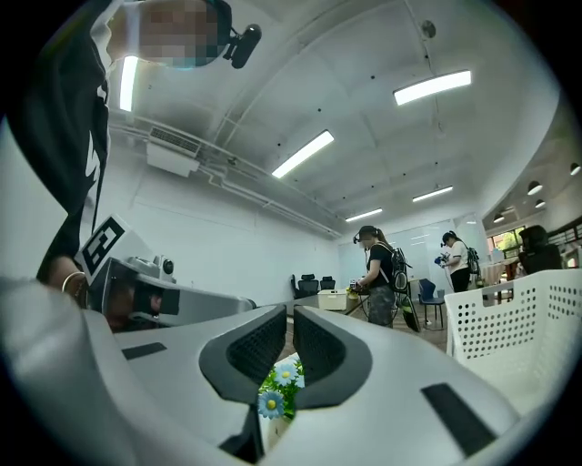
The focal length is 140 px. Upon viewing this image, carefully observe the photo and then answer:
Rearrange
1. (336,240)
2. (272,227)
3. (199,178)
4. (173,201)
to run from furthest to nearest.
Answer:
(336,240) → (272,227) → (199,178) → (173,201)

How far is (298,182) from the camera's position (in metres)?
3.946

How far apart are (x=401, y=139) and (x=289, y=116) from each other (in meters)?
2.550

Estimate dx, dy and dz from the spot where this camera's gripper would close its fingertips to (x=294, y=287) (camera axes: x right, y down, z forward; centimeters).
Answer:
(7.3, 135.6, 352.0)

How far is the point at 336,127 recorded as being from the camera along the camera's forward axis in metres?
2.215

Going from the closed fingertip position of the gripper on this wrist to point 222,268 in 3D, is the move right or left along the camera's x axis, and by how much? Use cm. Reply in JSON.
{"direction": "left", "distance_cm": 140.0}

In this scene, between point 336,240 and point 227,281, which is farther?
point 336,240

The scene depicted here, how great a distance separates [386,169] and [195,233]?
497.7cm

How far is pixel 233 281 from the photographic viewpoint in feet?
8.669

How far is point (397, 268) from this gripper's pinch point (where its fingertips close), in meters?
1.427

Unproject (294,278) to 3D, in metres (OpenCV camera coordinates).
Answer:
(0.068, 1.212, 3.749)

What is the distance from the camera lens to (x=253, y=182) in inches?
127.95

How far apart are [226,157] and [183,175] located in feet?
3.142

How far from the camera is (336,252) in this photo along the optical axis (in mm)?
5811

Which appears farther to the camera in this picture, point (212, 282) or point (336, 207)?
point (336, 207)

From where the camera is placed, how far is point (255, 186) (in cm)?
327.2

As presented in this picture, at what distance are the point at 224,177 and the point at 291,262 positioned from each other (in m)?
2.772

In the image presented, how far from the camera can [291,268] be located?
3839mm

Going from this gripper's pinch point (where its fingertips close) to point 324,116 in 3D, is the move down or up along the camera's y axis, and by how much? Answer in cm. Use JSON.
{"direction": "up", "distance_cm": 225.0}

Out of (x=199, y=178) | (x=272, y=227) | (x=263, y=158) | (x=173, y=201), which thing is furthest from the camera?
(x=272, y=227)

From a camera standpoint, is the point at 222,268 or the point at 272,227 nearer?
the point at 222,268

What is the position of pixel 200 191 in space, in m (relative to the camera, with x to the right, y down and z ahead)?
(-1.934, -0.944, 2.500)

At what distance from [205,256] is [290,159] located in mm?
2340

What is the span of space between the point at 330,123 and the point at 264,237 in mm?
2938

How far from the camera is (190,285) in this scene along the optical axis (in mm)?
2053

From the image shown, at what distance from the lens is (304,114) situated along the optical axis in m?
1.956

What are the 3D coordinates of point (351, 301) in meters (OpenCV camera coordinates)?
(0.645, 0.709, 1.322)
